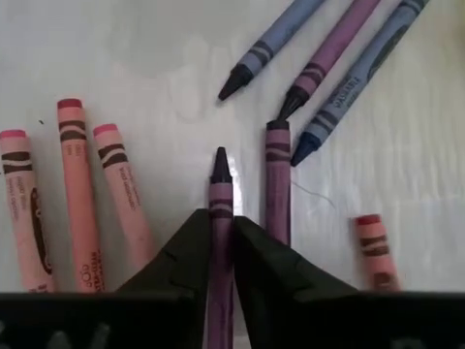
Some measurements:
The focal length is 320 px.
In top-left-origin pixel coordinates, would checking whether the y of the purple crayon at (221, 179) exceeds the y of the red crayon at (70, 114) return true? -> yes
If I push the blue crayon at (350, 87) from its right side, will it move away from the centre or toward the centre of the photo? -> toward the centre
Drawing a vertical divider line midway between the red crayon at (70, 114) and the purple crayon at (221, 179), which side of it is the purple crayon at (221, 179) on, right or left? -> right
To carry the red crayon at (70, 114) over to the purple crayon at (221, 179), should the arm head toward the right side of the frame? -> yes
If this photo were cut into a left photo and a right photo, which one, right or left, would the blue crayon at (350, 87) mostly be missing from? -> left
